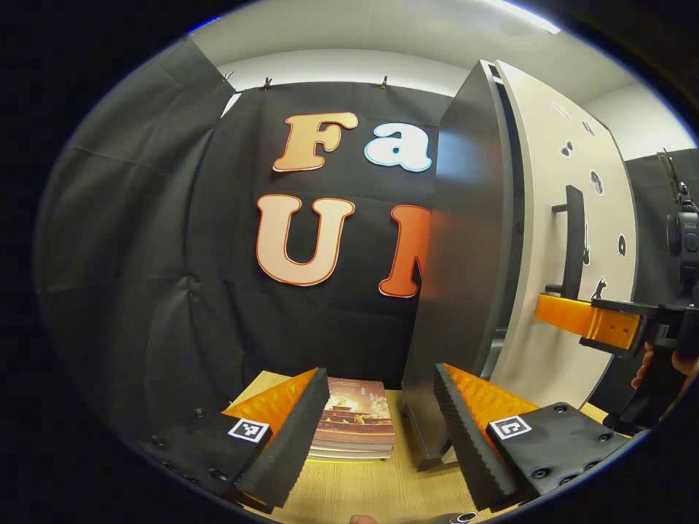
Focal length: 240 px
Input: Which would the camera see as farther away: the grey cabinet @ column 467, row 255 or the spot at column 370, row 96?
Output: The farther one is the spot at column 370, row 96.
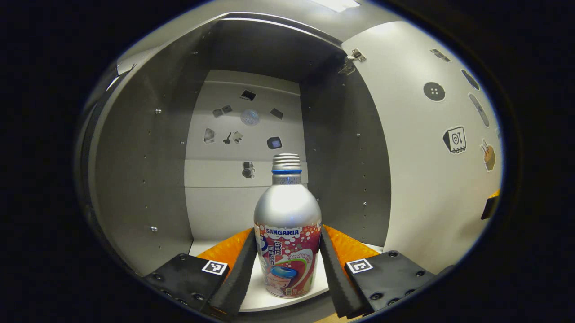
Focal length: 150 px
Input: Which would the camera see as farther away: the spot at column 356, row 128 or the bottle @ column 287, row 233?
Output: The farther one is the spot at column 356, row 128.
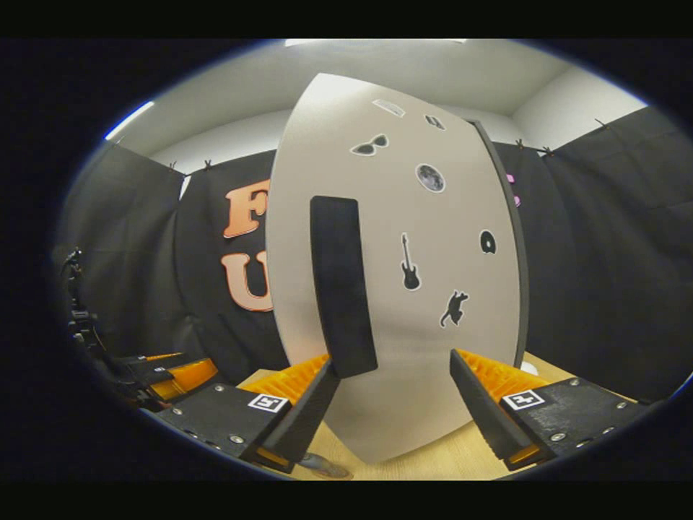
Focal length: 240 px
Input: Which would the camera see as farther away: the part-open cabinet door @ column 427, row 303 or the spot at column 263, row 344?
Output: The farther one is the spot at column 263, row 344.
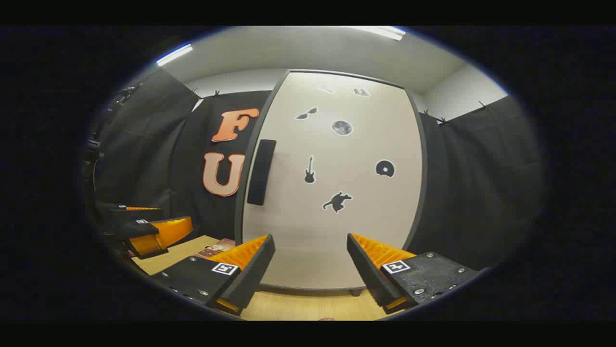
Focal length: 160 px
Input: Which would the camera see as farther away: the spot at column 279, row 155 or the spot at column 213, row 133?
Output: The farther one is the spot at column 213, row 133.
